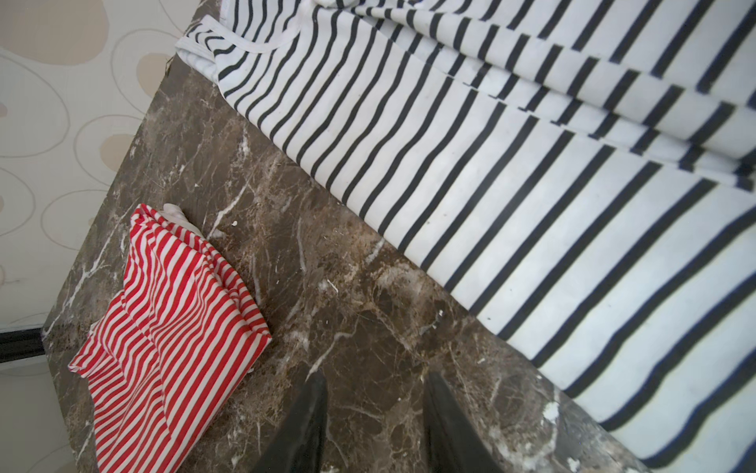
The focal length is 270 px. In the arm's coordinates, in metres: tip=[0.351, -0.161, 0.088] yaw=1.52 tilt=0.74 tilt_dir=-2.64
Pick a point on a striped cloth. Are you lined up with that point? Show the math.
Striped cloth: at (171, 349)
Where the gripper would land if lowered vertically: (426, 342)
Gap right in the image ≈ -0.200 m
Gap up in the image ≈ -0.015 m
Image right, in the arm's axes = (cos(yaw), sin(yaw)) = (cos(1.52), sin(1.52)) = (0.051, 0.999)
Image up, in the arm's axes = (-sin(yaw), cos(yaw)) = (-0.999, 0.051)
Move = gap right × image right + gap up × image up = -0.200 × (0.051, 0.999) + (-0.015) × (-0.999, 0.051) = (0.005, -0.201) m
Target = tip + move = (0.351, -0.161) + (0.005, -0.201) = (0.356, -0.362) m
Distance to move = √(0.005² + (-0.201)²) = 0.201 m
Lined up (within 0.02 m)? 0.201 ≥ 0.02, so no
